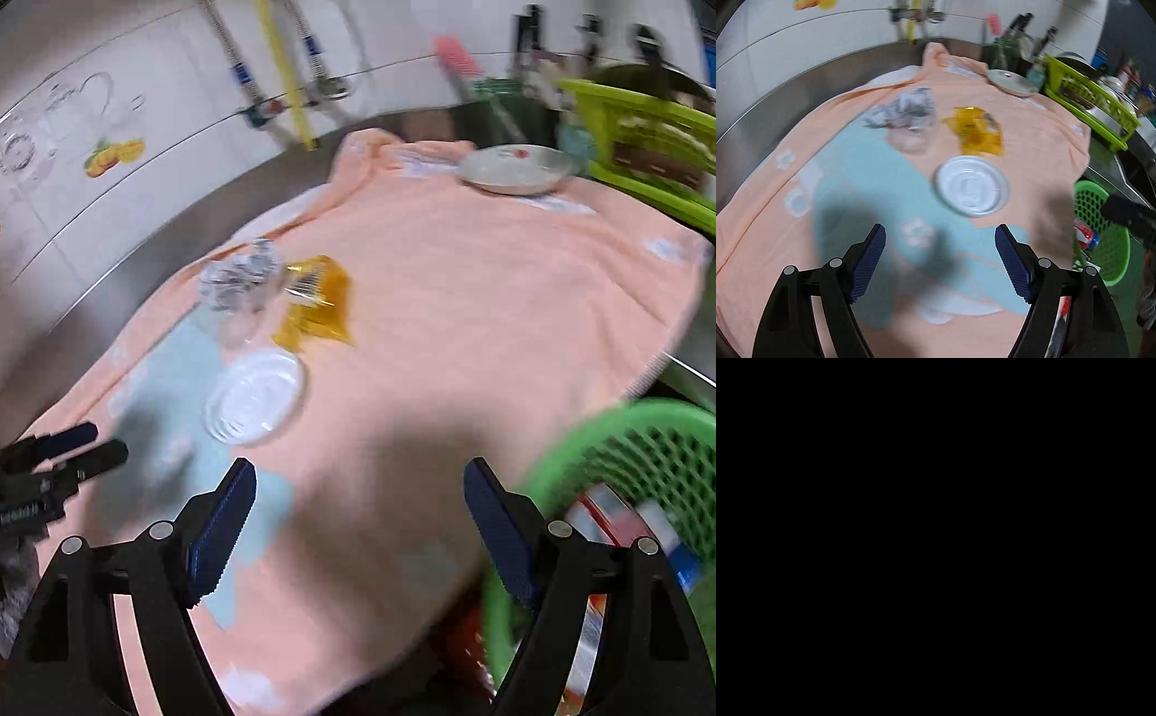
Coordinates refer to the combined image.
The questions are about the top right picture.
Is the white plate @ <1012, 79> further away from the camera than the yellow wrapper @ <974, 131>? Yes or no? Yes
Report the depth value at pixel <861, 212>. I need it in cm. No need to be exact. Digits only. 20
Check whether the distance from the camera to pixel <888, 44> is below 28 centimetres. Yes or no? No
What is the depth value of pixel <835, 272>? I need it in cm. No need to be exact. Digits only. 7
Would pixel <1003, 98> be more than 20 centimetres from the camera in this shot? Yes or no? Yes
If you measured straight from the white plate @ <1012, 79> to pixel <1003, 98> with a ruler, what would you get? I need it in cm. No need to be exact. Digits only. 19
